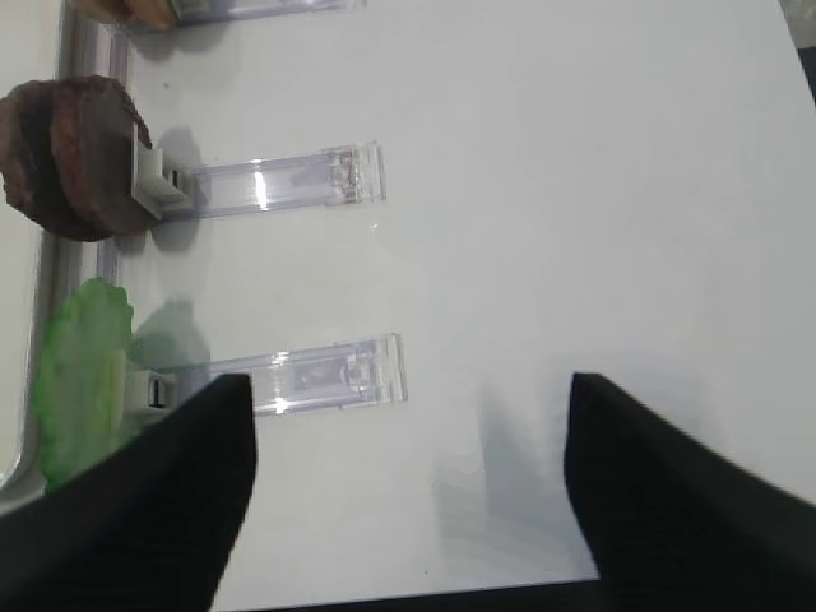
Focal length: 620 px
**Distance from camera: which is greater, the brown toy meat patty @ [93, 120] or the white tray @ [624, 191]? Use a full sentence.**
Of the brown toy meat patty @ [93, 120] and the white tray @ [624, 191], the one farther from the camera is the white tray.

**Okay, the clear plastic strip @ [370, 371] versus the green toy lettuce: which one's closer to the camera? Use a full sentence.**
Of the clear plastic strip @ [370, 371] and the green toy lettuce, the one in front from the camera's view is the green toy lettuce.

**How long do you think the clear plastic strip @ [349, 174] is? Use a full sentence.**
In real life, the clear plastic strip @ [349, 174] is about 12.1 cm long.

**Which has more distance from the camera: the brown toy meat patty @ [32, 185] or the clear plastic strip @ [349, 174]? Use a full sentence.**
Of the clear plastic strip @ [349, 174] and the brown toy meat patty @ [32, 185], the more distant from the viewpoint is the clear plastic strip.

